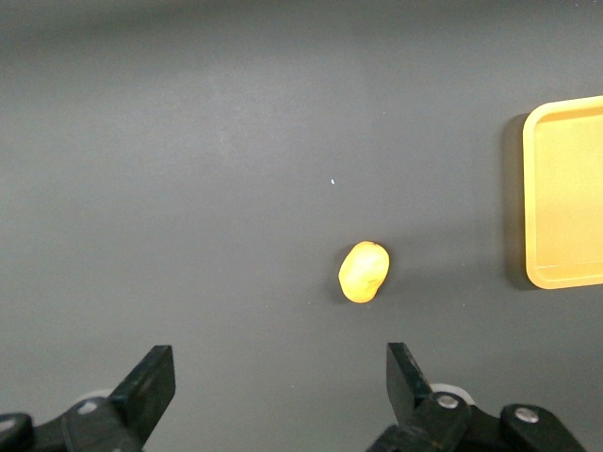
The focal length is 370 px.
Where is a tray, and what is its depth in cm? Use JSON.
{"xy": [562, 131], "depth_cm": 51.0}
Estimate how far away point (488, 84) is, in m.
0.508
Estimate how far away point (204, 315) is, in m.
0.583
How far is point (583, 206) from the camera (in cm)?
52.5
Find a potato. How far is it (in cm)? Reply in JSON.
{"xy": [365, 267], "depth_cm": 50.6}
